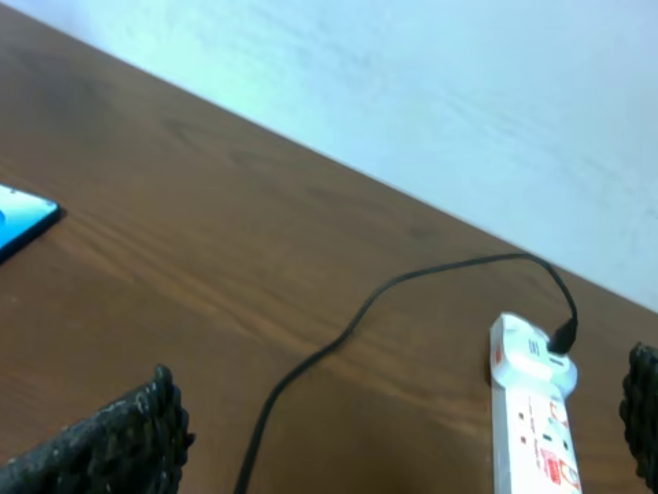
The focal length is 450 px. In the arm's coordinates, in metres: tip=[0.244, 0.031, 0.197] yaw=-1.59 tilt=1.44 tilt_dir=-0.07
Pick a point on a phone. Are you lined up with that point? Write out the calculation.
Phone: at (4, 217)
Where the gripper would land if lowered straight down: below the image
Gap right in the image ~ -0.240 m
Gap up in the image ~ 0.225 m
Image right, in the arm's axes = (cos(yaw), sin(yaw)) = (cos(-1.59), sin(-1.59)) = (-0.019, -1.000)
Image up, in the arm's axes = (-sin(yaw), cos(yaw)) = (1.000, -0.019)
Move = gap right * image right + gap up * image up = -0.240 * (-0.019, -1.000) + 0.225 * (1.000, -0.019) = (0.230, 0.236) m
Goal = tip + move = (0.244, 0.031) + (0.230, 0.236) = (0.474, 0.267) m
Length of the move = sqrt(0.230**2 + 0.236**2) = 0.330 m
Lined up (within 0.02 m)? 0.330 >= 0.02, so no
